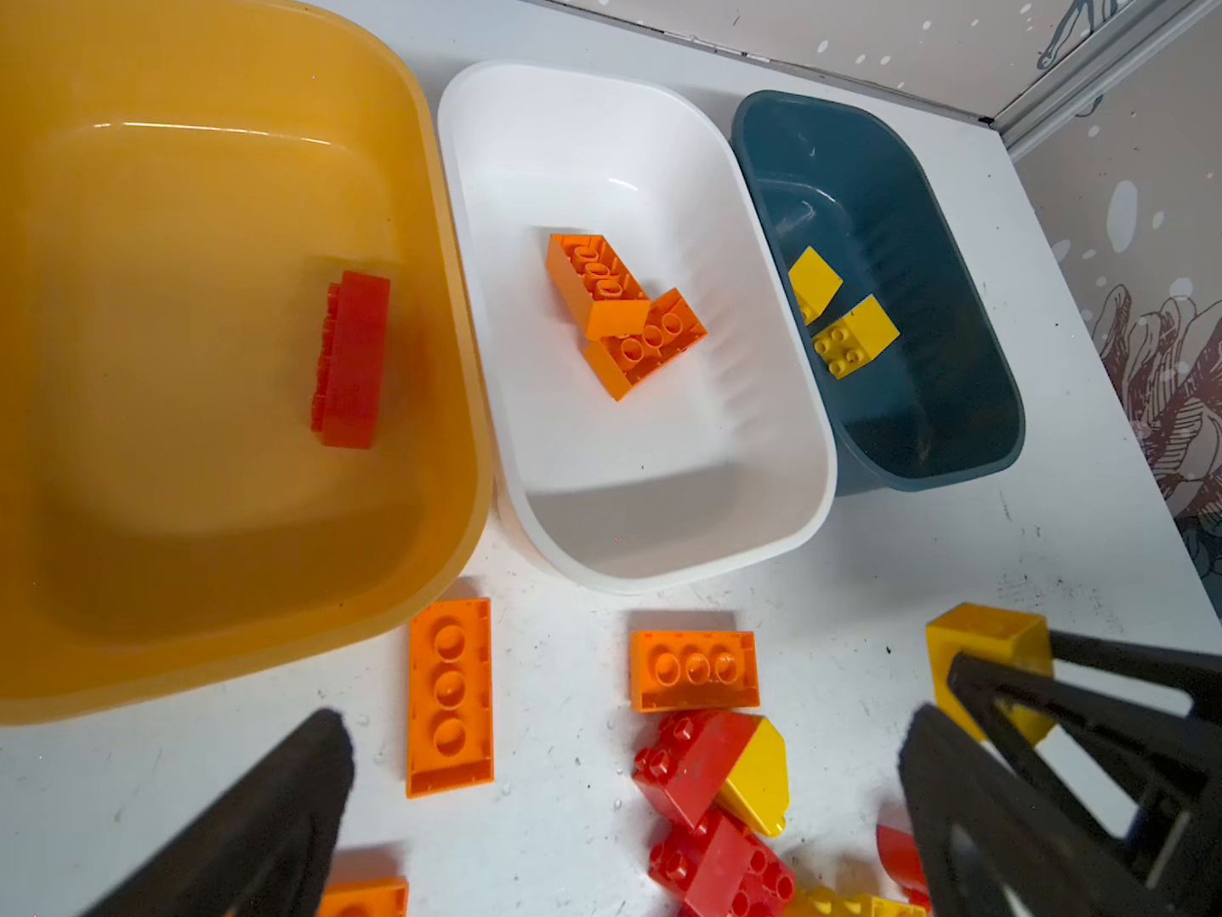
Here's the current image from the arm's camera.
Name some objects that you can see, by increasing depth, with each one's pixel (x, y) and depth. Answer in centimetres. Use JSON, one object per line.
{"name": "orange toy block", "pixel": [451, 731], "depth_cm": 22.4}
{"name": "red toy block", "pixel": [344, 405], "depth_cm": 22.5}
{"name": "red toy block", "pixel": [681, 775], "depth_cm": 23.2}
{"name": "orange toy block", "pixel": [670, 671], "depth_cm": 26.8}
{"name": "red toy block", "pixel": [898, 854], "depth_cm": 28.1}
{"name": "orange toy block", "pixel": [601, 295], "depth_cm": 28.1}
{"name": "orange toy block", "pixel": [671, 327], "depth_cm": 32.2}
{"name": "white plastic bin", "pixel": [723, 460], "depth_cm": 32.5}
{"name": "dark blue plastic bin", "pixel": [942, 405], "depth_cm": 39.5}

